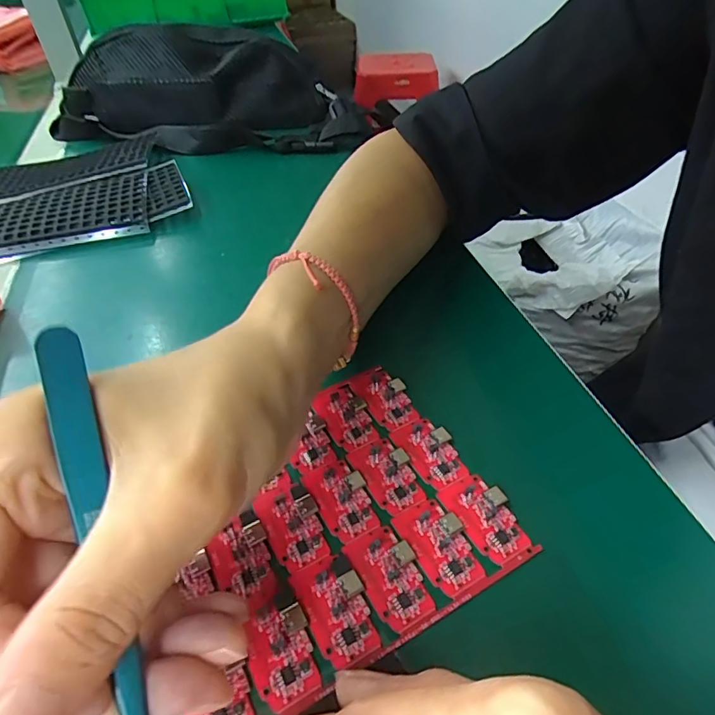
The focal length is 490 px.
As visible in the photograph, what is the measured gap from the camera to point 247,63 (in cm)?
49.7

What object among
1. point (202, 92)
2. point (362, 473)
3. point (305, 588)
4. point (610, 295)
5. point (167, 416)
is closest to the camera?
point (167, 416)

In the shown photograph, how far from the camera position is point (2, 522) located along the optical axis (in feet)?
0.373

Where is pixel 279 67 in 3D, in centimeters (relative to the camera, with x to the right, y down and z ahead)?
(-7.8, -29.2, 49.6)

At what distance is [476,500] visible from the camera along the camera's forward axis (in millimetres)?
200

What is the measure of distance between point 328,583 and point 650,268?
2.439 ft

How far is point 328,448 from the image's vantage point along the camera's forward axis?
0.221 m

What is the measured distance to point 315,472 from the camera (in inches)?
8.36

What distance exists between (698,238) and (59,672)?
0.779ft

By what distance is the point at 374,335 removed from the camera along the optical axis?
0.258 metres

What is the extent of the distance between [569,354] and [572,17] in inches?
25.01

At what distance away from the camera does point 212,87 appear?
49.5 centimetres

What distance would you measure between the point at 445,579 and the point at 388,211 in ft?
0.569

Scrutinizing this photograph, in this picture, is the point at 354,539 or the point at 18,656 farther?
the point at 354,539

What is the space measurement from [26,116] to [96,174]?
51.5 cm

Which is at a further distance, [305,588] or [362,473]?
[362,473]

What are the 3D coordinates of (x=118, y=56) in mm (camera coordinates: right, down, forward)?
(-240, -302, 495)

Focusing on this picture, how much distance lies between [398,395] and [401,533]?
0.070 m

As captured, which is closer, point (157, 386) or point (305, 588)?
point (157, 386)

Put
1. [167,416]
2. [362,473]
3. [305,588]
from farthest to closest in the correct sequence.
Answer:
[362,473] → [305,588] → [167,416]

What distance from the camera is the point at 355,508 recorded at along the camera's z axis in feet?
0.656

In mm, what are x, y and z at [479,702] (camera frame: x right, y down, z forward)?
(25, 70, 100)

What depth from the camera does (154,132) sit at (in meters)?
0.471
